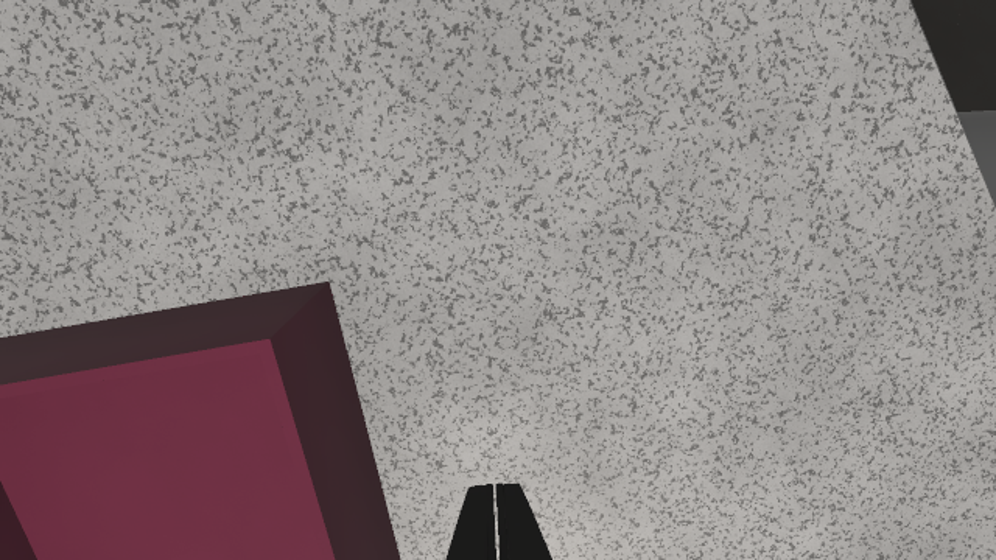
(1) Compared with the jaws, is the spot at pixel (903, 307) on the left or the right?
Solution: Right.
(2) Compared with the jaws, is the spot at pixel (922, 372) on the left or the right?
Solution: Right.
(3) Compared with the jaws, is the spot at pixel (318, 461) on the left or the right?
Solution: Left.
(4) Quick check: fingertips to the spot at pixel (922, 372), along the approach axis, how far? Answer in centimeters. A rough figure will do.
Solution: 8 centimeters.
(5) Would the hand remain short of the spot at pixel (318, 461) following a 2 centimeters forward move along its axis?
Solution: Yes.
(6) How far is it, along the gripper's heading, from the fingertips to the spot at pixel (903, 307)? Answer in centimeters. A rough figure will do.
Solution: 8 centimeters.
